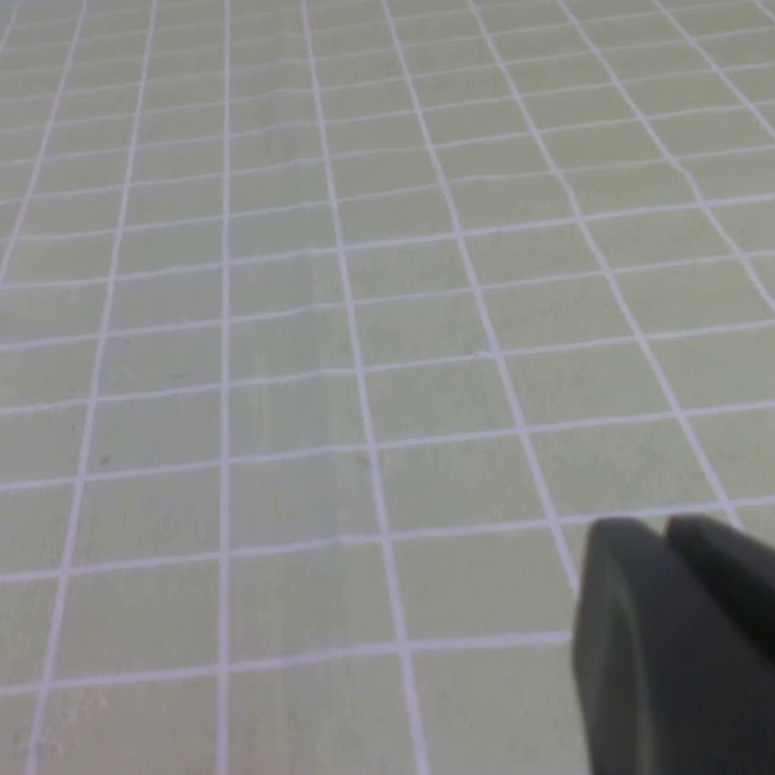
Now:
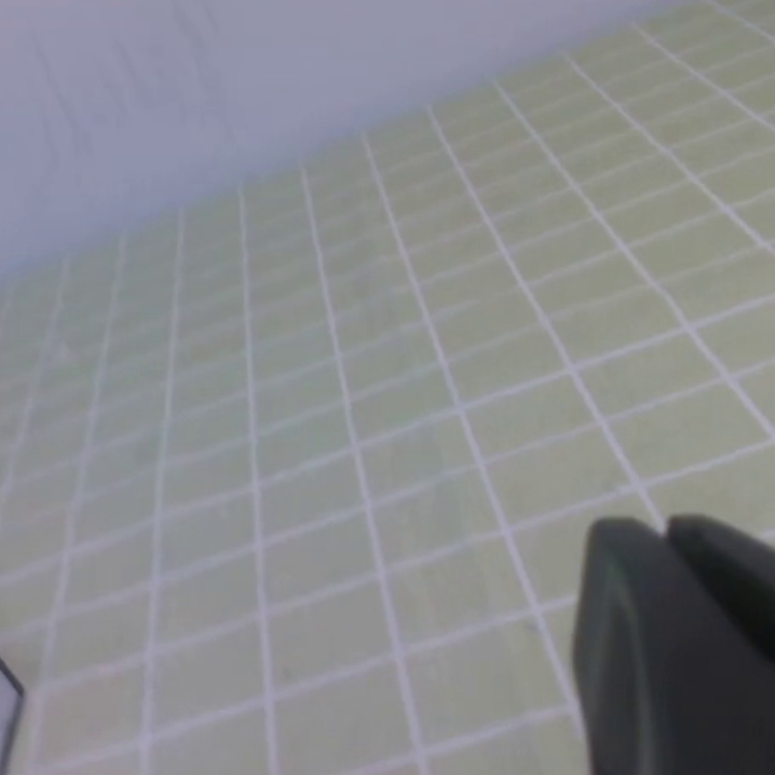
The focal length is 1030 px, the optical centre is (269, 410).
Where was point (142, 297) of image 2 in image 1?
[26, 68]
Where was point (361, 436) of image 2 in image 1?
[233, 254]
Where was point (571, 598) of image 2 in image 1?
[410, 442]
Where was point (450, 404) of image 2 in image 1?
[332, 243]
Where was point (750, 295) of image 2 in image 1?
[646, 202]
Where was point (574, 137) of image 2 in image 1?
[511, 19]
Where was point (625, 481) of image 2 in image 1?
[486, 347]
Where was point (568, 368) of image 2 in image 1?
[455, 233]
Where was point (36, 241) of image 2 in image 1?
out of view
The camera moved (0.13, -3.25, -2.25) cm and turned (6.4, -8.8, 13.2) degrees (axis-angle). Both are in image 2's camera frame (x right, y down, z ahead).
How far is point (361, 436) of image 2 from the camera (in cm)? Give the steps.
Match in image 1: (233, 254)
Lens distortion: small
Corrected for the turn = (233, 254) rotated by (-6.4, 8.8, -13.2) degrees = (369, 363)
Shift in y = 363 − 436 = -73 px
Pixels from centre = 363 − 410 = -47 px
Depth = (focal length × move down − pixels from centre × move ahead) ÷ shift = (1030 × (-3.25) − (-47) × (-2.25)) ÷ (-73) = (-3347.5 − 105.75) ÷ (-73) = -3453.25 ÷ (-73) = 47.3 cm
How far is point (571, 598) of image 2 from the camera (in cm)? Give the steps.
Match in image 1: (410, 442)
Lens distortion: small
Corrected for the turn = (410, 442) rotated by (-6.4, 8.8, -13.2) degrees = (594, 507)
Shift in y = 507 − 598 = -91 px
Pixels from centre = 507 − 410 = 97 px
Depth = (focal length × move down − pixels from centre × move ahead) ÷ shift = (1030 × (-3.25) − 97 × (-2.25)) ÷ (-91) = (-3347.5 − (-218.25)) ÷ (-91) = -3129.25 ÷ (-91) = 34.4 cm
